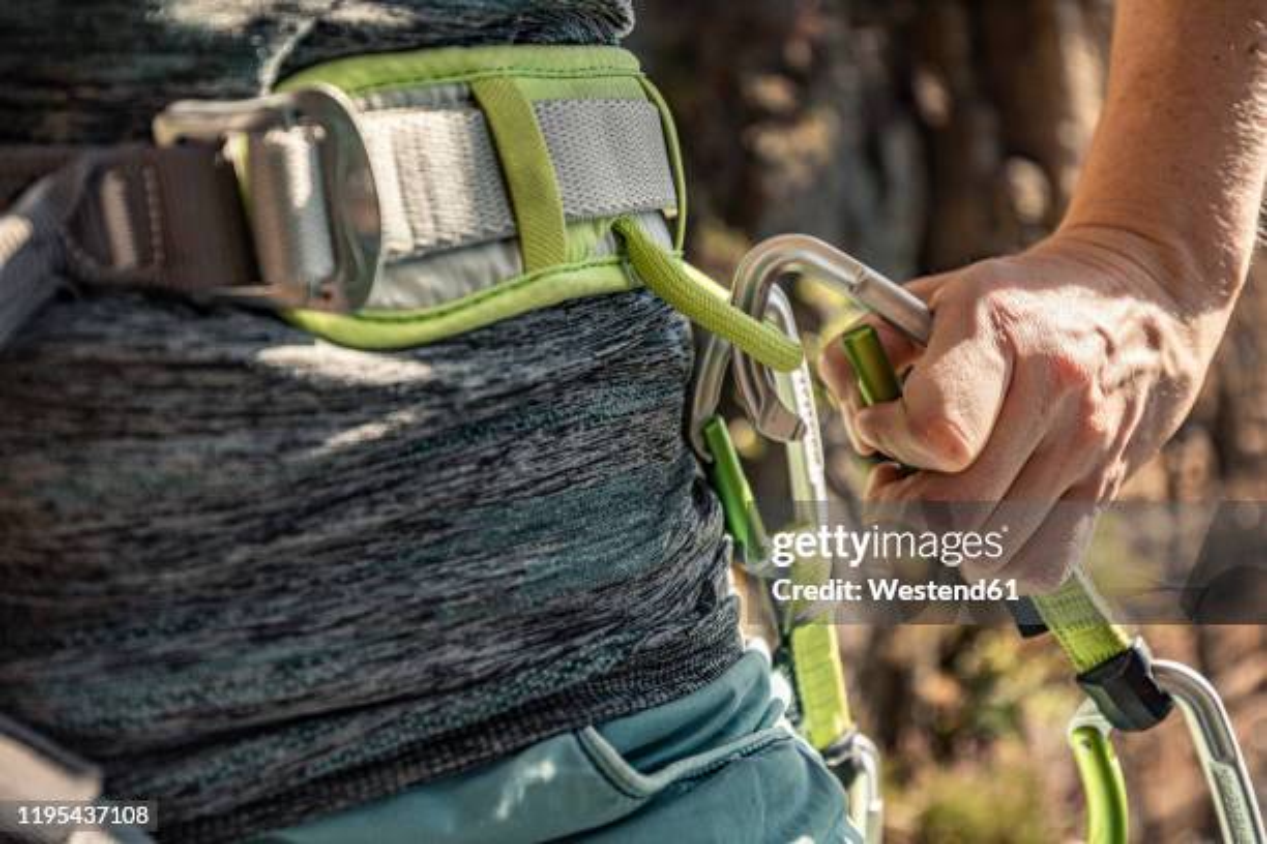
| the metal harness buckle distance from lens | 80 centimetres |
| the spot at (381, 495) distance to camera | 83 centimetres |
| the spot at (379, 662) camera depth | 83 centimetres |
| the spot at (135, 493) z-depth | 80 centimetres |
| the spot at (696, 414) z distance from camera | 98 centimetres |
